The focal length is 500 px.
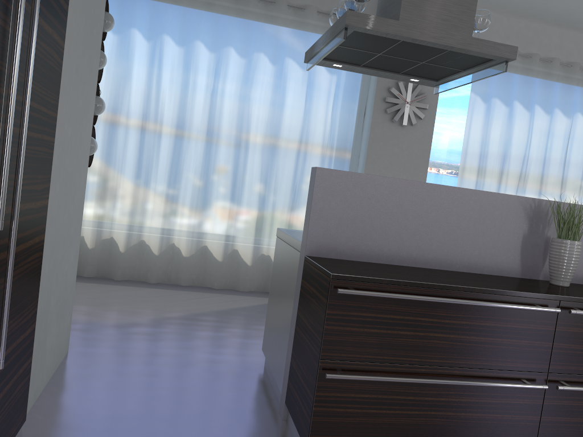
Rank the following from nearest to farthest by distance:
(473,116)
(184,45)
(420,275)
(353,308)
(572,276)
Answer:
(353,308)
(420,275)
(572,276)
(184,45)
(473,116)

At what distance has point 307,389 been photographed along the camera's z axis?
7.27 ft

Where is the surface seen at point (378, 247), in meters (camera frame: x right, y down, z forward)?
(0.45, 0.15, 2.60)

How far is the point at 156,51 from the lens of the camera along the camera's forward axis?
5.09m

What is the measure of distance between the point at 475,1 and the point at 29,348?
2681 mm

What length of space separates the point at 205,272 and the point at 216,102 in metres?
1.80

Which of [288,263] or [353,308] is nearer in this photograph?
[353,308]

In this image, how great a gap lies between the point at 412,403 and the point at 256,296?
324 centimetres

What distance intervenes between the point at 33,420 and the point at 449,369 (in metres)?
1.86

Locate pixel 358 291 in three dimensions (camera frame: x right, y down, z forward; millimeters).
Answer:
(272, 295, 2049)

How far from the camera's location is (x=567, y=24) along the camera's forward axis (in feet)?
19.4

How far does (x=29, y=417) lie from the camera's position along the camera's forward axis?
7.46 ft

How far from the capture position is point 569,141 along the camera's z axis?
618 centimetres

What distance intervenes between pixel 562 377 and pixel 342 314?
1126 millimetres

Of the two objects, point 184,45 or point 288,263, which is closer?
point 288,263

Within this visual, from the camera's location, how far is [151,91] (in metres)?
5.11

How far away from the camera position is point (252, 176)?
539 cm

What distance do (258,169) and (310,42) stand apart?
1.45 m

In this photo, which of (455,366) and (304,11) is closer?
(455,366)

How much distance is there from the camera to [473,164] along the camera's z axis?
5.90 meters

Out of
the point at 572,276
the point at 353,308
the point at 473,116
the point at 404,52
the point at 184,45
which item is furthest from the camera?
the point at 473,116

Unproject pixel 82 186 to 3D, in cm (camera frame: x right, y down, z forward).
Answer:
(-122, -18, 294)

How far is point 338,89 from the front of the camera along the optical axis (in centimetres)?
551
